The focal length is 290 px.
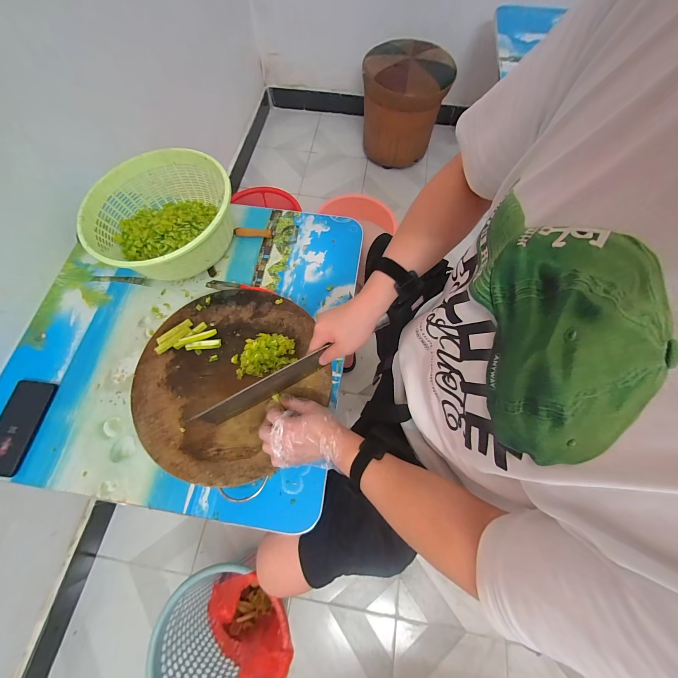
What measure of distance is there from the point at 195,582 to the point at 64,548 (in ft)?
1.406

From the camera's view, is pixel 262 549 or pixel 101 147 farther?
pixel 101 147

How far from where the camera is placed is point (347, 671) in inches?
30.35

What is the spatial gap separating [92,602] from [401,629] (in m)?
0.851

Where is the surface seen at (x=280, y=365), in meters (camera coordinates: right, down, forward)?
(-0.104, 0.046, 0.506)

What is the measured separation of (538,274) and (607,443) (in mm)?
120

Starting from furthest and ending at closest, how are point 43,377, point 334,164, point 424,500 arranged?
point 334,164 > point 43,377 > point 424,500

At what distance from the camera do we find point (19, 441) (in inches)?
19.76

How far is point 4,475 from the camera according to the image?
482 millimetres

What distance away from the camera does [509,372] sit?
23.4 cm

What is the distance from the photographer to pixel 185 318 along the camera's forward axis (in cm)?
54.3

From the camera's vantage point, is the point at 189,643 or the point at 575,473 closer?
the point at 575,473

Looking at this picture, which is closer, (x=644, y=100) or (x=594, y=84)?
(x=644, y=100)

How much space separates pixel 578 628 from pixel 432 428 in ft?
0.674

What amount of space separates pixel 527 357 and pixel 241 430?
0.418 metres

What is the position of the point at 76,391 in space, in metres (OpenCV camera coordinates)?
(-0.494, 0.098, 0.540)

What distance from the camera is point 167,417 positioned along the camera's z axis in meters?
0.479

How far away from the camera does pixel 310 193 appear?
4.219 feet

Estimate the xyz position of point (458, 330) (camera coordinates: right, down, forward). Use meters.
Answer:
(0.130, -0.010, 0.312)

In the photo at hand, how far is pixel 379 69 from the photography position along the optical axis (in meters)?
0.990

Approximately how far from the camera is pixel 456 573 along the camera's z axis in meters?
0.270

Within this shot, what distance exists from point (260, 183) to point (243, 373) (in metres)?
1.167

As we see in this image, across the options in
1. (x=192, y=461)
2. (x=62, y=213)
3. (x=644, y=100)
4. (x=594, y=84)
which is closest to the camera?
(x=644, y=100)
